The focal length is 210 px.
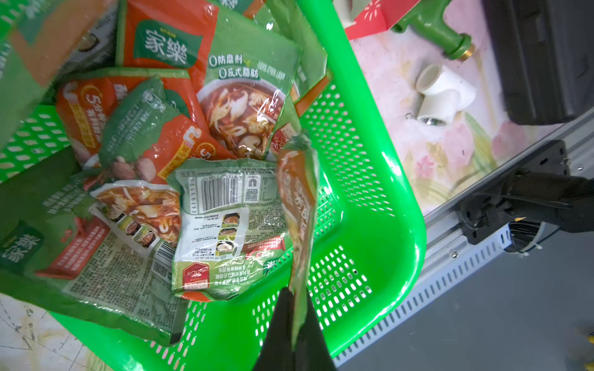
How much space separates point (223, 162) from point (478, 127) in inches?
13.75

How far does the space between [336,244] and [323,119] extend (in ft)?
0.491

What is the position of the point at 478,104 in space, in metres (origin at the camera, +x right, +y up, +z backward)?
(0.259, 0.099, -0.289)

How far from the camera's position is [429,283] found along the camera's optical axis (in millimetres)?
319

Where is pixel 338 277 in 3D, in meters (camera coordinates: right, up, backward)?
(0.052, -0.103, -0.235)

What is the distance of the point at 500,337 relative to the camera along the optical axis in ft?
1.179

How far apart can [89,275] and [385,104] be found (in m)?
0.327

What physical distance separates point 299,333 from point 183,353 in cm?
19.3

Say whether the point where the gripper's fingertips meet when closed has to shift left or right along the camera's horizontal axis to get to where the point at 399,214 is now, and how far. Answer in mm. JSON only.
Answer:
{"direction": "right", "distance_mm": 95}

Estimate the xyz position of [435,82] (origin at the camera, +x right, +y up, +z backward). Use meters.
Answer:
(0.163, 0.105, -0.238)

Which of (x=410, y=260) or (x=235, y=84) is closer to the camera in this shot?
(x=235, y=84)

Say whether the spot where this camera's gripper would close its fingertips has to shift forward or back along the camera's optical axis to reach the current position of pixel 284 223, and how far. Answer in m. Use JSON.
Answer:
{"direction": "forward", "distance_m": 0.126}

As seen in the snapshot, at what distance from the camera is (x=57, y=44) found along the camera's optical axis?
0.100 metres

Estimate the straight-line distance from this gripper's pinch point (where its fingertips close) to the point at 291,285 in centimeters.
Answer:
0.9

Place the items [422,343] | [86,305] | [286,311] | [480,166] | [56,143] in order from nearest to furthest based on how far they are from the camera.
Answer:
[286,311] < [86,305] < [56,143] < [480,166] < [422,343]

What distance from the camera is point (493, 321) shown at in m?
0.352

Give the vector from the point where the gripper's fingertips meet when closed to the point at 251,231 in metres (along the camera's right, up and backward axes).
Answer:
(-0.043, 0.002, -0.116)

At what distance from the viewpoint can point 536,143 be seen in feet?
1.045

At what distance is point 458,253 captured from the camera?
0.320m

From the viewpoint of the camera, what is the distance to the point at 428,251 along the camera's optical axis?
31.2 cm

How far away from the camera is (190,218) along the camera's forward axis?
0.573ft

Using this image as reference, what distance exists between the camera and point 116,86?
0.150 metres

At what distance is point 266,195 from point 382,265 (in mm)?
136

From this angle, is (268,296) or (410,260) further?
(268,296)

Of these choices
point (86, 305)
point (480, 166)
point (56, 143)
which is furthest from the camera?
point (480, 166)

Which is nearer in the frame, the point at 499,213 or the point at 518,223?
the point at 499,213

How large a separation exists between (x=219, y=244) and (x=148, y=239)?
71 mm
